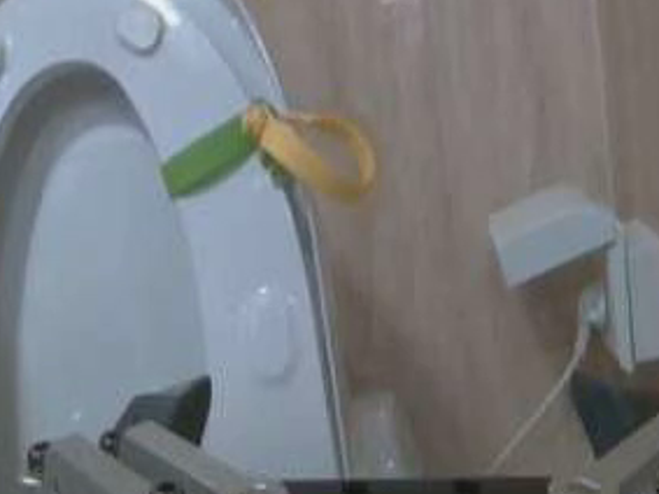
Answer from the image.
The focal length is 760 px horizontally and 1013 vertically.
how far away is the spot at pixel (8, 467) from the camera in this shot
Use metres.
0.604 metres.
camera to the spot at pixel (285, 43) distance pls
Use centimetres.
82.1 centimetres.
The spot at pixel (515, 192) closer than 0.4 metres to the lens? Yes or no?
No.
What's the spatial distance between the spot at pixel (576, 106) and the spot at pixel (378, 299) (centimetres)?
26.4 centimetres.
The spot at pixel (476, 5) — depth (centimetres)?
78.7 centimetres.
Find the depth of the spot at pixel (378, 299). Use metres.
0.833 metres.
